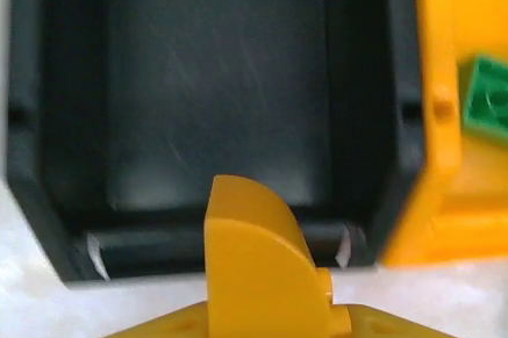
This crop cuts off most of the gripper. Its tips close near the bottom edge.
The gripper must shift which way to line up with the yellow bin at (433,16), left or right?
[1] left
[2] right
2
Give the two-axis move, ignoring depth, that centers the gripper on the black bin at (33,109).
[1] 2.7 inches right and 1.2 inches up
[2] 2.7 inches left and 1.2 inches down
[3] 2.7 inches left and 1.2 inches up
[4] 2.7 inches right and 1.2 inches down
3
If the end effector travels 5 inches straight along where it's pointed, does it stop short of the yellow bin at (433,16)?
[1] Yes
[2] No
2
in the cam frame, jaws up or down toward the yellow bin at (433,16)
[1] up
[2] down
1
Distance and direction, both horizontal and vertical, from the gripper's aim to the yellow brick?
[1] 0.1 inches left and 1.1 inches down
[2] 0.1 inches left and 1.1 inches up
2
How much further along its pointing direction must the tool tip go to reach the level of the black bin at (33,109)?
[1] 1.9 inches
[2] 1.3 inches
1
